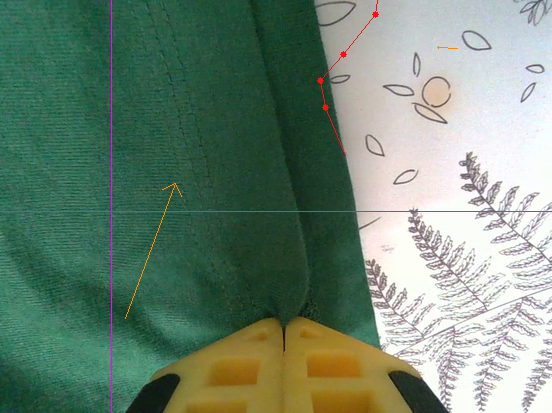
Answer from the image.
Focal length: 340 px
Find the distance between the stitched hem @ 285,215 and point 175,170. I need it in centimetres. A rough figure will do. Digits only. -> 3
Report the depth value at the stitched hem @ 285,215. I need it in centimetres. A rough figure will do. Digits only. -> 9
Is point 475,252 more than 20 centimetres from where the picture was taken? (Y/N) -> N
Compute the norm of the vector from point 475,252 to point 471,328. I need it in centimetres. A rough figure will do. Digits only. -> 3
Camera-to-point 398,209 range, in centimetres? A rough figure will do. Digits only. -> 9
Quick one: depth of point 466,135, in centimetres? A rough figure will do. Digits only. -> 9
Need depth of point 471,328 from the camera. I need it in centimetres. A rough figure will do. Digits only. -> 10
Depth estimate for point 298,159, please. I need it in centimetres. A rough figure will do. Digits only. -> 8
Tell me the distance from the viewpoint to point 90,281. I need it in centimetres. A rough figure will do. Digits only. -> 8
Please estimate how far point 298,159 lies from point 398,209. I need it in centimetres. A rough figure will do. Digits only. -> 3
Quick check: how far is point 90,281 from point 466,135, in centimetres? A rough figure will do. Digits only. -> 10
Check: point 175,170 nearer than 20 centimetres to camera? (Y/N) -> Y
